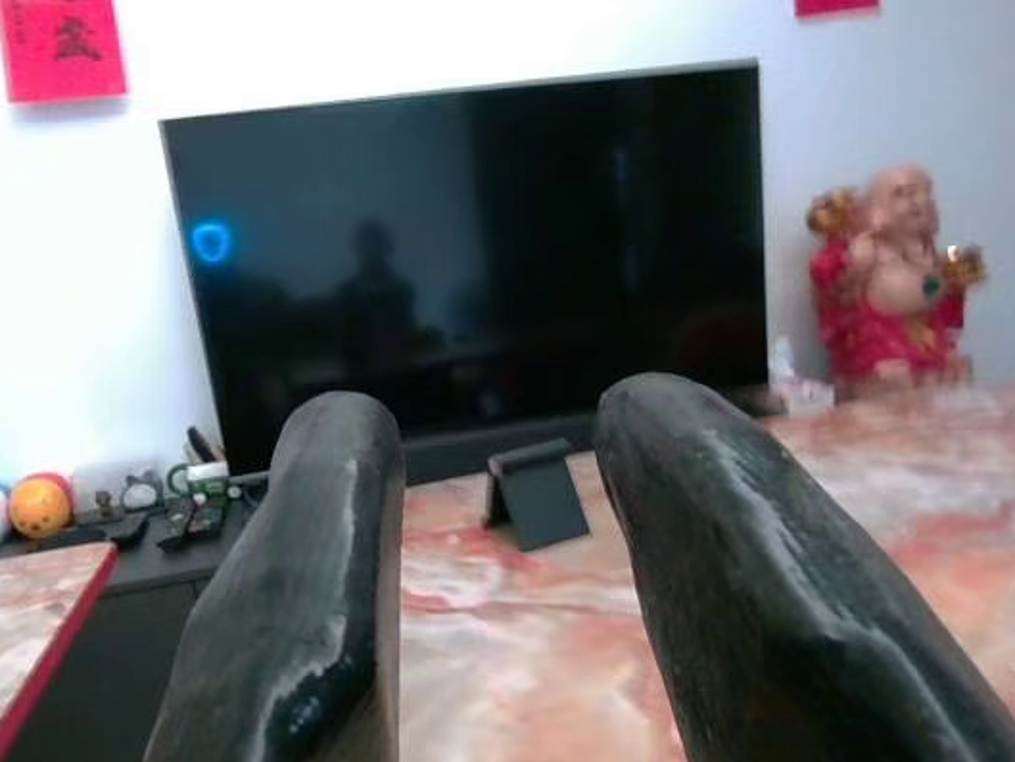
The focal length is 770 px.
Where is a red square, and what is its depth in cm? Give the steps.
Location: (62, 43)
Opposite edges: (4, 52), (117, 42)
Apparent span = sqrt((117 - 4)^2 + (52 - 42)^2) = 113 px
True span: about 19.2 cm
Depth = focal length * true span / apparent span = 770 * 19.2 / 113 = 130.8 cm
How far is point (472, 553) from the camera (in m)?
0.66
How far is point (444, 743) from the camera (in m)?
0.41
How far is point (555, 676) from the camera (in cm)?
45.3
